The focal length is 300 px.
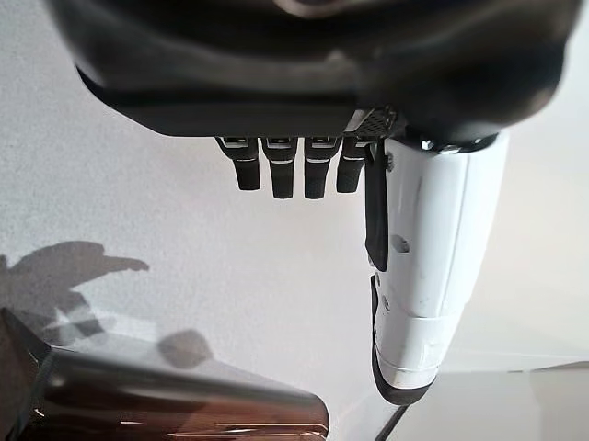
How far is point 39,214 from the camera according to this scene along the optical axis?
1.357 feet

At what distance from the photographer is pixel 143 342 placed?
1.618 ft

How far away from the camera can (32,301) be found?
0.396 meters

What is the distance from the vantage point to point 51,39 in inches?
17.98

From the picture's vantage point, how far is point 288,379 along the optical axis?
736 mm

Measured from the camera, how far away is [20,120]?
0.413 meters
